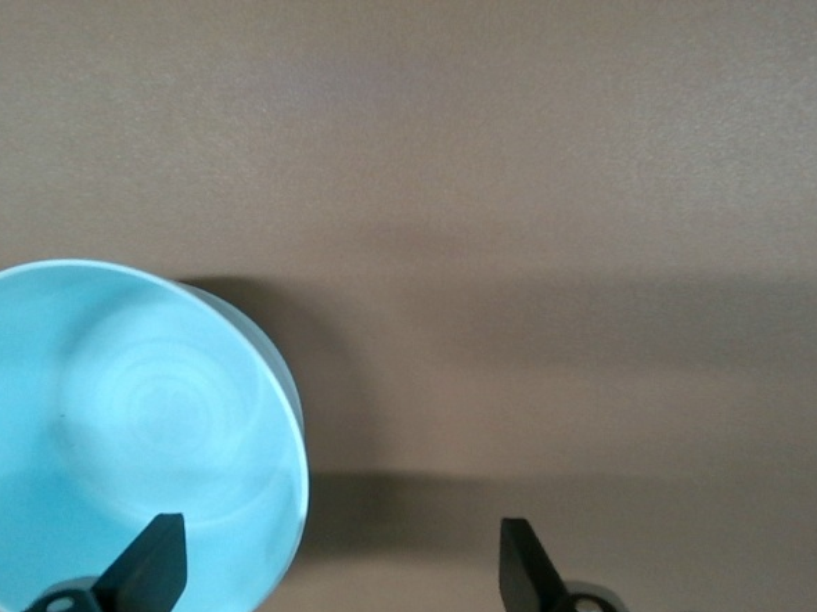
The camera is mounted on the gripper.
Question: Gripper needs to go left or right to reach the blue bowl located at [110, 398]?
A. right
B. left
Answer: B.

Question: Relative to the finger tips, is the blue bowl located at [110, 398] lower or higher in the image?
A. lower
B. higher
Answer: B.

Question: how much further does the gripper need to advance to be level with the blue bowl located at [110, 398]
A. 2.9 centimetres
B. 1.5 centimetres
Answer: A.

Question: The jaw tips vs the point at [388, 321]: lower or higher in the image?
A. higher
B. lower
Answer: B.

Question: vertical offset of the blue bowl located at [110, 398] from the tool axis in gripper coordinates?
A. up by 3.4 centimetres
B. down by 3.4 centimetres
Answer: A.

